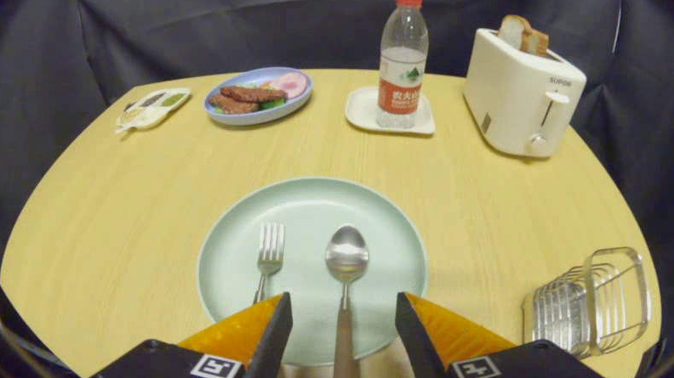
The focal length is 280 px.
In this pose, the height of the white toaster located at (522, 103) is 7 inches.
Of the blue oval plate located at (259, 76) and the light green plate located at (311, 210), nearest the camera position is the light green plate.
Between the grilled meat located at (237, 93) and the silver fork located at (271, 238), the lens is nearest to the silver fork.
